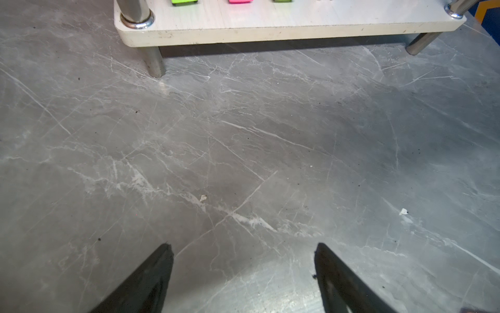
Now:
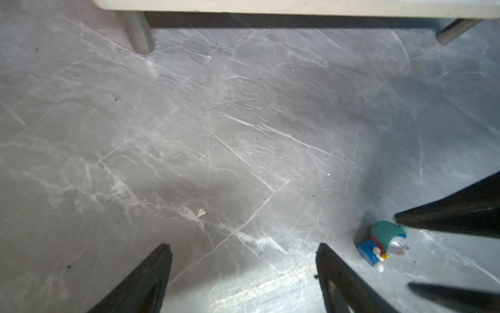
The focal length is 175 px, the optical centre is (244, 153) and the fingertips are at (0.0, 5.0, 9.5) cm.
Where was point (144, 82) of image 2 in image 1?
[158, 98]
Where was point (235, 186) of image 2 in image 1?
[231, 176]
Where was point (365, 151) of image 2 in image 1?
[344, 146]
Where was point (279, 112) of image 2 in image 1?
[266, 117]
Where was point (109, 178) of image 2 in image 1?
[130, 171]
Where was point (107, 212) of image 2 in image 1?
[129, 197]
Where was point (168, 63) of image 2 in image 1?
[176, 83]
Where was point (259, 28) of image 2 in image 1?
[248, 52]
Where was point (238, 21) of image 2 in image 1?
[231, 48]
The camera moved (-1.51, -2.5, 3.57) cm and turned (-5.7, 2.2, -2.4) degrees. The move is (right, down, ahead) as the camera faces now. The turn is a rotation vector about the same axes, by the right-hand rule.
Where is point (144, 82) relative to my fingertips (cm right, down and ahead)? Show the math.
In image 1: (158, 98)
Lens distortion: small
Without the rotation = (158, 98) rotated by (5.7, -2.2, 2.4) degrees = (149, 73)
Parallax in y = 73 − 82 = -9 px, too small to triangulate
Estimated depth ≈ 17.2 cm
Right of the camera ≈ -9.8 cm
Down from the camera ≈ -6.5 cm
Offset = (right, down, depth) − fingertips = (-9.8, -6.5, 17.2) − (0.0, 5.0, 9.5) = (-9.8, -11.5, 7.7) cm
Between the fingers? no
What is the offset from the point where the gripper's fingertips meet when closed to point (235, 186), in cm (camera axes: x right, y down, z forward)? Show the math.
In image 1: (231, 176)
Lens distortion: small
Without the rotation = (231, 176) rotated by (5.7, -2.2, 2.4) degrees = (224, 158)
Parallax in y = 158 − 186 = -28 px
Pixels from centre = 158 − 153 = 5 px
Depth = (focal length × move down − pixels from centre × move ahead) / parallax = (175 × (-2.5) − 5 × 3.57) / (-28) = (-437.5 − 17.85) / (-28) = -455.35 / (-28) = 16.3 cm
Right of the camera ≈ -0.8 cm
Down from the camera ≈ 2.9 cm
Offset = (right, down, depth) − fingertips = (-0.8, 2.9, 16.3) − (0.0, 5.0, 9.5) = (-0.8, -2.1, 6.8) cm
Between the fingers? no
